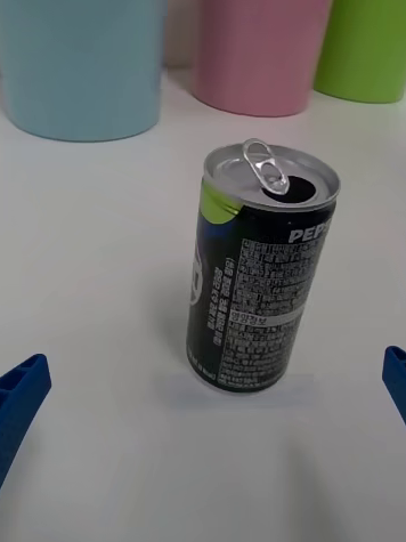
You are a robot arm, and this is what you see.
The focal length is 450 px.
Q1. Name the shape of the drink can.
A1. A cylinder

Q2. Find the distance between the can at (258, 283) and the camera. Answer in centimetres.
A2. Roughly 17 cm.

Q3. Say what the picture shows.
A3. The picture shows an opened black drink can on a white surface between two blue gripper tips, with colorful containers in the background.

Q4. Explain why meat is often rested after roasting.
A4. Resting helps the meat hold on to its juices when it is cut.

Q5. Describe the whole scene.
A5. An opened dark Pepsi can with Korean text on its side stands on a white surface. Behind it are a light blue, a pink and a green container, and the blue tips of a gripper show at the left and right edges.

